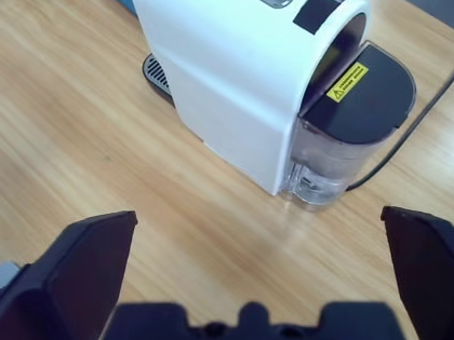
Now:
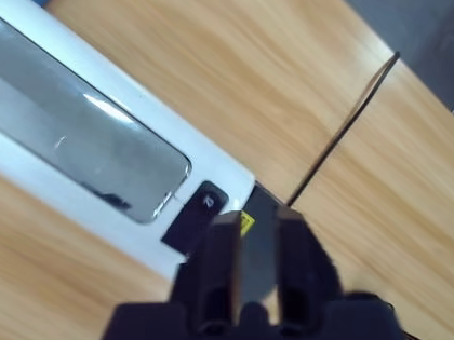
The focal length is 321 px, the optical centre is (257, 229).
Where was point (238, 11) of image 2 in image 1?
hidden
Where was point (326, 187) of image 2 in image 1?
[429, 145]
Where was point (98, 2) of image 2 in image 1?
hidden
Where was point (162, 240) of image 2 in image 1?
[294, 21]
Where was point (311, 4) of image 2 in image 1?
[396, 12]
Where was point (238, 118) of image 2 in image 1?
hidden
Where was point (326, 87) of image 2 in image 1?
[417, 66]
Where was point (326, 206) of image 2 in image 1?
[431, 163]
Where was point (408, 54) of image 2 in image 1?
out of view
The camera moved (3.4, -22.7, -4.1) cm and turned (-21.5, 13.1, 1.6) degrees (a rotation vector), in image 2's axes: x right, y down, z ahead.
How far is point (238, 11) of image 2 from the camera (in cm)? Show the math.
In image 1: hidden, so can't triangulate
Estimated depth ≈ 40.5 cm
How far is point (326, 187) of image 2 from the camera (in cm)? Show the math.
In image 1: (429, 145)
Lens distortion: small
Without the rotation = (429, 145) rotated by (21.5, -13.1, -1.6) degrees = (361, 7)
Parallax in y = 7 - 187 = -180 px
Pixels from centre = 7 - 229 = -222 px
Depth = (focal length × move down - pixels from centre × move ahead) / parallax = (321 × (-22.7) - (-222) × (-4.1)) / (-180) = (-7286.7 - 910.2) / (-180) = -8196.9 / (-180) = 45.5 cm
